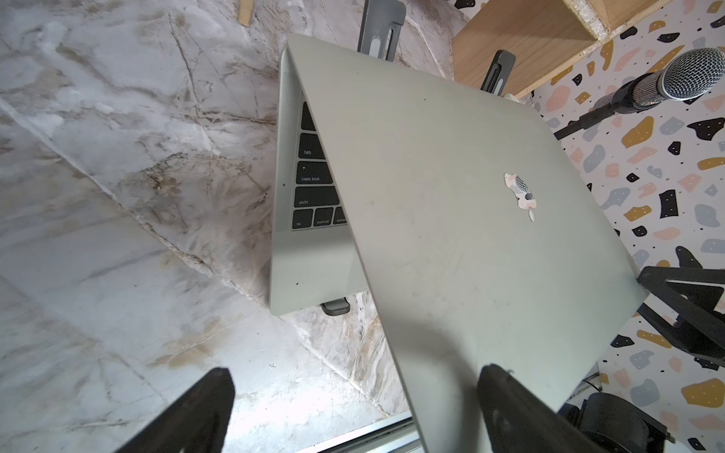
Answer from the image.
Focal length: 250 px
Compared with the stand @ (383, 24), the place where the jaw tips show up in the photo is lower.
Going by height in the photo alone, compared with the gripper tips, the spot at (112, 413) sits lower.
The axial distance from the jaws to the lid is 5 centimeters.
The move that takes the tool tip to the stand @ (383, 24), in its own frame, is 2 centimeters to the right, 13 centimeters up and 15 centimeters forward.
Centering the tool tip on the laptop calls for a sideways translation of 6 centimeters to the left.
